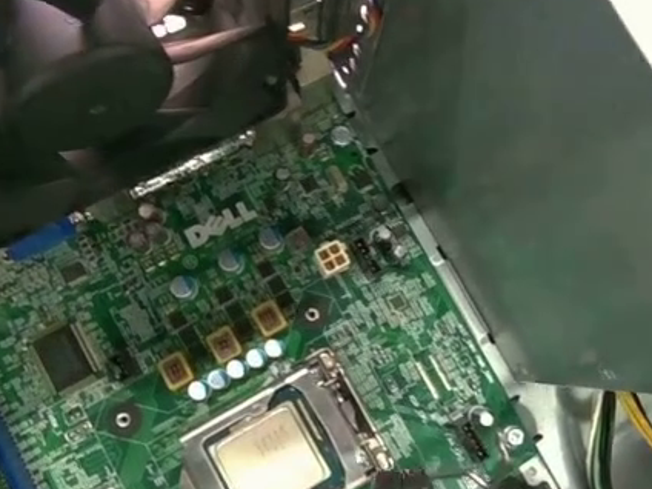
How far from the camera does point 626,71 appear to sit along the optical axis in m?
0.104

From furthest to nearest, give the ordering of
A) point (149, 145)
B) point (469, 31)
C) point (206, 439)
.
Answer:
point (206, 439) → point (149, 145) → point (469, 31)

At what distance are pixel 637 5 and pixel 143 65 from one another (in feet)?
0.317

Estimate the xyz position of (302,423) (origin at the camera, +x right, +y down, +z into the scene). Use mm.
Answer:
(-8, 63, 214)

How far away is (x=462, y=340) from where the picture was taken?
0.230 m

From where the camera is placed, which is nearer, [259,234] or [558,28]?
[558,28]

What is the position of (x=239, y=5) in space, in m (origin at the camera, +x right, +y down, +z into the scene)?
(-0.022, -0.062, 0.161)

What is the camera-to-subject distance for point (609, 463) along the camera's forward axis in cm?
21.5

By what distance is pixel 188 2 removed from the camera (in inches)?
6.53

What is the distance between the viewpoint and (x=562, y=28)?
0.115 metres

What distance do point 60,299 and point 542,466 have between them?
0.188 meters

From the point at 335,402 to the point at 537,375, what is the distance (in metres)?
0.073

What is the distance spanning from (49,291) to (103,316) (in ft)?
0.069

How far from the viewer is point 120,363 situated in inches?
8.54

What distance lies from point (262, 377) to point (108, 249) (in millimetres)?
73

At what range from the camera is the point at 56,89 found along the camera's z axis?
0.408ft

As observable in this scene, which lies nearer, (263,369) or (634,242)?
(634,242)

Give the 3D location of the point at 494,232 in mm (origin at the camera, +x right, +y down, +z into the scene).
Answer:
(53, -4, 190)

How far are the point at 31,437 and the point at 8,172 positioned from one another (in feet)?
0.335

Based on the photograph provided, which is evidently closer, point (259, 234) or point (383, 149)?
point (259, 234)

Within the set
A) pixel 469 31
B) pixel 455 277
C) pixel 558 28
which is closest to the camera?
pixel 558 28

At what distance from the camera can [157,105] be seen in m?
0.149

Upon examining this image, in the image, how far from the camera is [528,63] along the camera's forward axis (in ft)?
0.427
